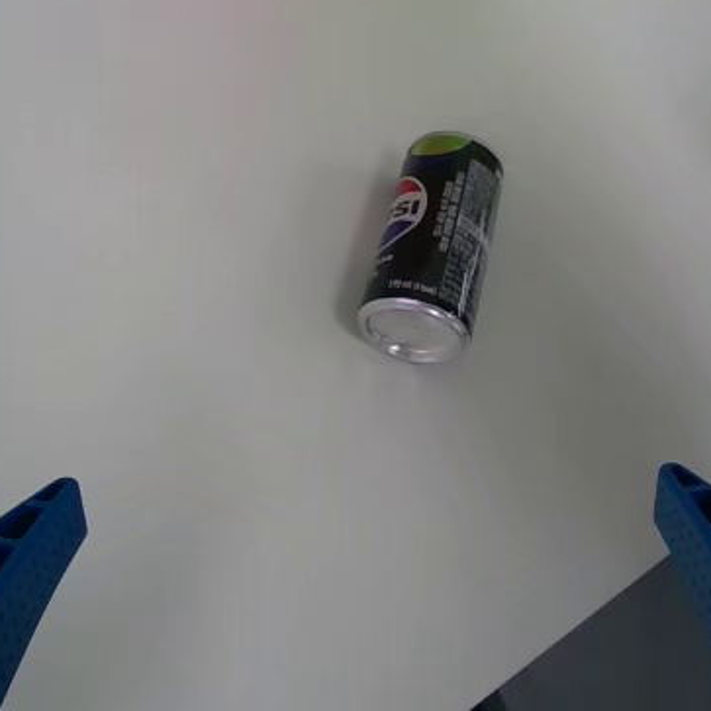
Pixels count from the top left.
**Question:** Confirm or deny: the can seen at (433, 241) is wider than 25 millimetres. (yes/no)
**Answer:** yes

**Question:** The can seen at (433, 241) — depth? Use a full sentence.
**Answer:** The can seen at (433, 241) sits 34.5 centimetres from the camera.

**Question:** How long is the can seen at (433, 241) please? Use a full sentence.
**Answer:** The object referred to as the can seen at (433, 241) is roughly 11.3 centimetres long.

